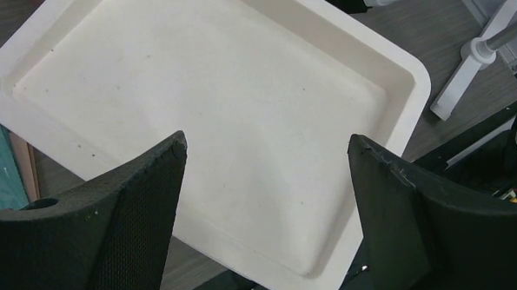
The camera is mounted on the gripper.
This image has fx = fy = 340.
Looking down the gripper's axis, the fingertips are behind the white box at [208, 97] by 3.3 inches.
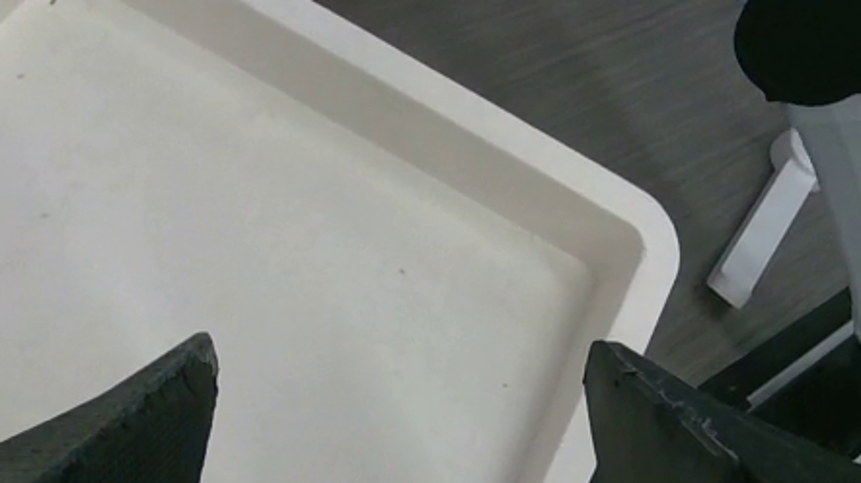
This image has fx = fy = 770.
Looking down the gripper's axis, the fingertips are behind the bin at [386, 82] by 5.3 inches.
